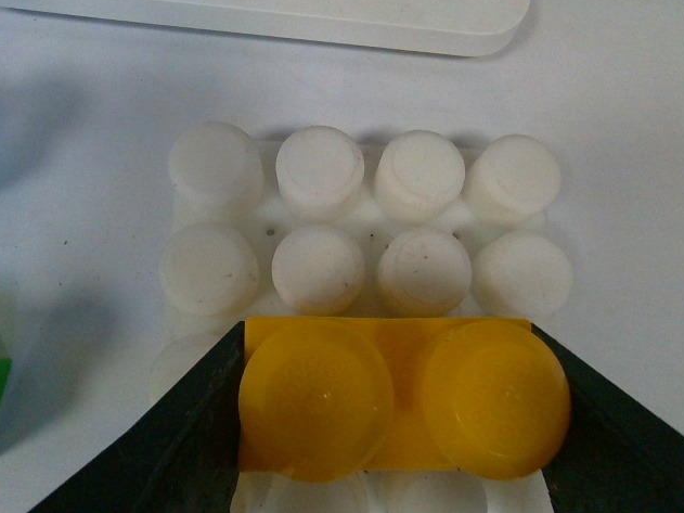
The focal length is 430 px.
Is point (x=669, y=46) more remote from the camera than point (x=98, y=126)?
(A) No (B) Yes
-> (B)
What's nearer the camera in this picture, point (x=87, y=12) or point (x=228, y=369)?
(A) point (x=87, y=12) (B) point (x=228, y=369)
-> (B)
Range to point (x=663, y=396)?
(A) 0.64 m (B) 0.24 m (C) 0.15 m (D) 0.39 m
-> (C)
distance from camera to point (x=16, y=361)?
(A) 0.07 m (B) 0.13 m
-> (B)
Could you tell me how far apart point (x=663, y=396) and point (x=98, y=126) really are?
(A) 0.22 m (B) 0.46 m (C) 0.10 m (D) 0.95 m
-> (A)
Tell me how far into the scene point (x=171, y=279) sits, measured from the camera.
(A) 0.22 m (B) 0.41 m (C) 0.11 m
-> (C)
